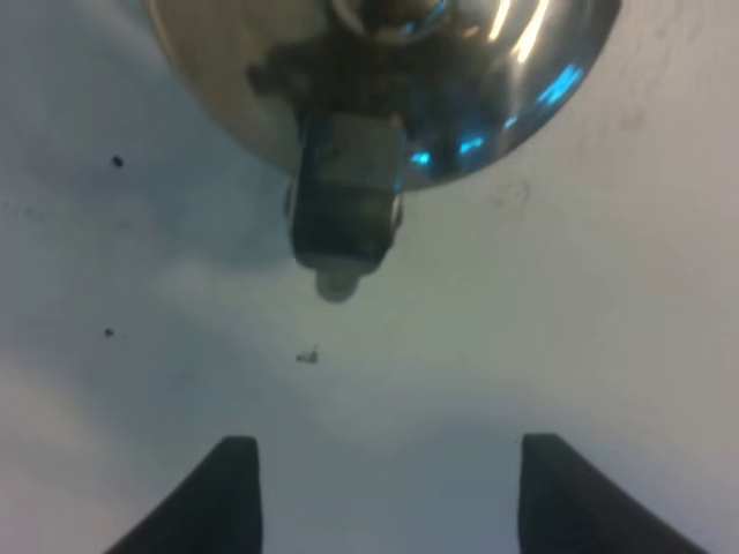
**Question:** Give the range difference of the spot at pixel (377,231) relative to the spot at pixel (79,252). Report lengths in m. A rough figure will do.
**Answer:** -0.10 metres

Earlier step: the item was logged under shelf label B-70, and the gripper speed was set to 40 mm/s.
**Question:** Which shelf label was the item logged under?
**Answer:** B-70

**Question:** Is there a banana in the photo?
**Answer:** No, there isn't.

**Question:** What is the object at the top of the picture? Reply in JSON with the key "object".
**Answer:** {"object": "shiny round metal item, possibly a pot lid, with a dark part sticking out"}

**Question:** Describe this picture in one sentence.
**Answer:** A blurry view from above shows a shiny round metal object with a dark handle-like part sticking out, on a pale surface with a few dark specks, with two dark gripper fingers at the bottom edge.

